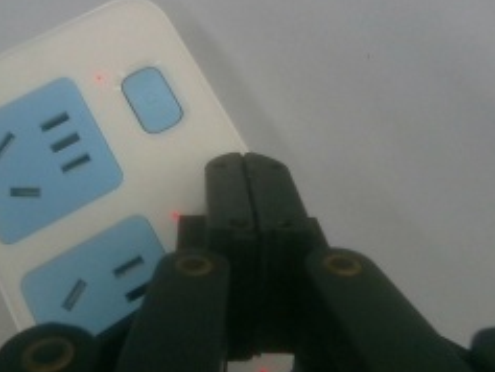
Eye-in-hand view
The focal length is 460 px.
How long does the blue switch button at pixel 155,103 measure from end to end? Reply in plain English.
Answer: around 0.018 m
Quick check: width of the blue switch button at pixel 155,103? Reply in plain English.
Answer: It's about 0.011 m across.
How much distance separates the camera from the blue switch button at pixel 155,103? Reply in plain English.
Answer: It's 0.121 m away.
